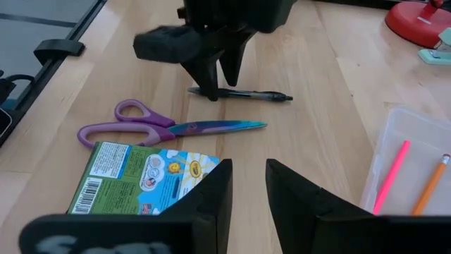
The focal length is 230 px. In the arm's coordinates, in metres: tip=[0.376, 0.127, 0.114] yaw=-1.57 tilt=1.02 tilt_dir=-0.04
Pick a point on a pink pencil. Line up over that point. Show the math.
Pink pencil: pixel (391, 176)
Spot straight below the gripper: (228, 232)
Error right in the image ~ 0.187 m
Error up in the image ~ 0.063 m
Image right, in the arm's axes = (cos(yaw), sin(yaw)) = (cos(-1.57), sin(-1.57)) = (0.001, -1.000)
Image up, in the arm's axes = (-sin(yaw), cos(yaw)) = (1.000, 0.001)
Move = error right * image right + error up * image up = 0.187 * (0.001, -1.000) + 0.063 * (1.000, 0.001) = (0.063, -0.187) m
Target = tip + move = (0.376, 0.127) + (0.063, -0.187) = (0.439, -0.060) m
Distance to move = sqrt(0.063**2 + (-0.187)**2) = 0.197 m
Lined up before moving (within 0.02 m)? 0.197 >= 0.02, so no
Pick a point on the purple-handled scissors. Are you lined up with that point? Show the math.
Purple-handled scissors: pixel (152, 127)
Spot straight below the gripper: (228, 232)
Error right in the image ~ -0.086 m
Error up in the image ~ 0.104 m
Image right, in the arm's axes = (cos(yaw), sin(yaw)) = (cos(-1.57), sin(-1.57)) = (0.001, -1.000)
Image up, in the arm's axes = (-sin(yaw), cos(yaw)) = (1.000, 0.001)
Move = error right * image right + error up * image up = -0.086 * (0.001, -1.000) + 0.104 * (1.000, 0.001) = (0.104, 0.086) m
Target = tip + move = (0.376, 0.127) + (0.104, 0.086) = (0.480, 0.213) m
Distance to move = sqrt(0.104**2 + 0.086**2) = 0.135 m
Lined up (within 0.02 m)? 0.135 >= 0.02, so no
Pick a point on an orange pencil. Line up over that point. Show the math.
Orange pencil: pixel (430, 185)
Spot straight below the gripper: (228, 232)
Error right in the image ~ 0.230 m
Error up in the image ~ 0.054 m
Image right, in the arm's axes = (cos(yaw), sin(yaw)) = (cos(-1.57), sin(-1.57)) = (0.001, -1.000)
Image up, in the arm's axes = (-sin(yaw), cos(yaw)) = (1.000, 0.001)
Move = error right * image right + error up * image up = 0.230 * (0.001, -1.000) + 0.054 * (1.000, 0.001) = (0.054, -0.230) m
Target = tip + move = (0.376, 0.127) + (0.054, -0.230) = (0.430, -0.103) m
Distance to move = sqrt(0.054**2 + (-0.230)**2) = 0.236 m
Lined up before moving (within 0.02 m)? 0.236 >= 0.02, so no
